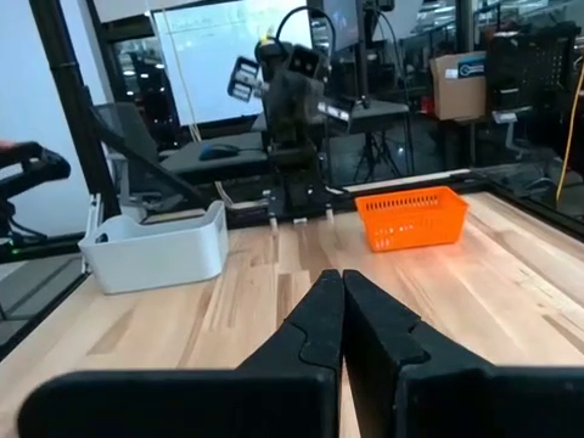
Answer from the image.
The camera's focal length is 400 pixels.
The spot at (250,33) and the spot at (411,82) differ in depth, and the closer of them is the spot at (250,33).
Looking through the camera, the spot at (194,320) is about 47.5 cm away.
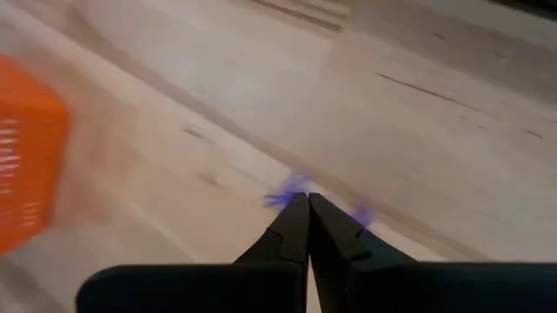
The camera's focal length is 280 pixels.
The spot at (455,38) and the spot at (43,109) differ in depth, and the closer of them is the spot at (455,38).
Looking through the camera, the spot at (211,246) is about 17.3 cm away.
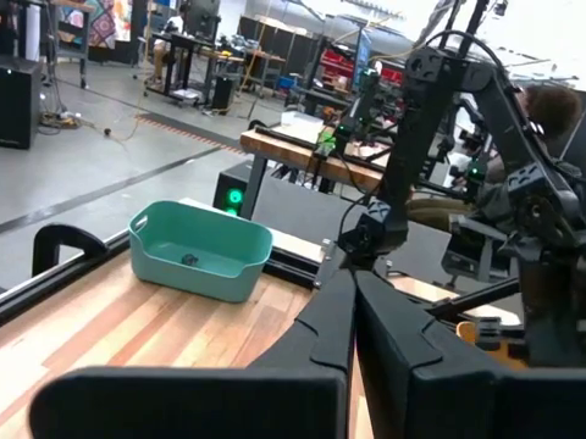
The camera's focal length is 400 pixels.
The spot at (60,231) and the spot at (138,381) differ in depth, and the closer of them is the spot at (138,381).
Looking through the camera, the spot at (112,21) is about 542.6 cm away.
